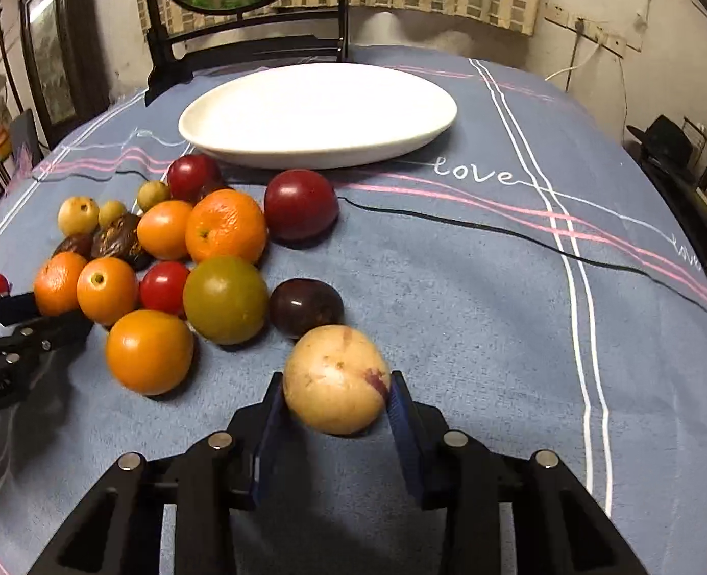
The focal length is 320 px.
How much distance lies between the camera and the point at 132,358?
0.095m

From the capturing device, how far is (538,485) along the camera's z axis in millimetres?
56

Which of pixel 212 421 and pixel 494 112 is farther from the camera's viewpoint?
pixel 494 112

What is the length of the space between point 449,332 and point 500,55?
112.6 cm

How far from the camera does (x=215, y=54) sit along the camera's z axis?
0.397 m

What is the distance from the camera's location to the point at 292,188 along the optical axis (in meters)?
0.150

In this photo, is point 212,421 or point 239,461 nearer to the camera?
point 239,461

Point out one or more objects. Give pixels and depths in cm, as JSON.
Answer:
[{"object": "pale yellow-tan fruit", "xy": [337, 378], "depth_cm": 10.0}, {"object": "dark plum", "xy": [306, 307], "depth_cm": 12.1}]

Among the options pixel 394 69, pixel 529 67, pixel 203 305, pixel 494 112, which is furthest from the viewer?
pixel 529 67

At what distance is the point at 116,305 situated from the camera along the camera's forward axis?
0.124 metres

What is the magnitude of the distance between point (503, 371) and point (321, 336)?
8.2 cm

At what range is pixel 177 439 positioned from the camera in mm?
103

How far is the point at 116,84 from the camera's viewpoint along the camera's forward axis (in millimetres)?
965

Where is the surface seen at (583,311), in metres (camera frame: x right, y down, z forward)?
(0.130, 0.012, 0.141)

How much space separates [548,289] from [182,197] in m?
0.231

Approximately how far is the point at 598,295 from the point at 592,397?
6.5 cm

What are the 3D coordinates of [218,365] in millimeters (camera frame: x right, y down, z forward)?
(-59, 34, 126)

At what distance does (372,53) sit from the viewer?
45.2 centimetres
